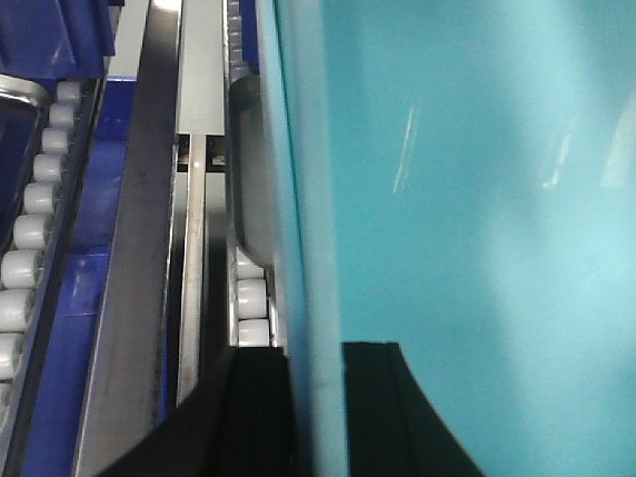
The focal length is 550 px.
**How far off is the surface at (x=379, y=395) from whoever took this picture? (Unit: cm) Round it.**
approx. 9 centimetres

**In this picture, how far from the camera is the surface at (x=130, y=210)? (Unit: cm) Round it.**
approx. 40 centimetres

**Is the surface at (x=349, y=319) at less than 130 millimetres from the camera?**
no

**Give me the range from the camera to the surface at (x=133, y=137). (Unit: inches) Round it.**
approx. 18 inches

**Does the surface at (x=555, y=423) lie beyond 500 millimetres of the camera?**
no

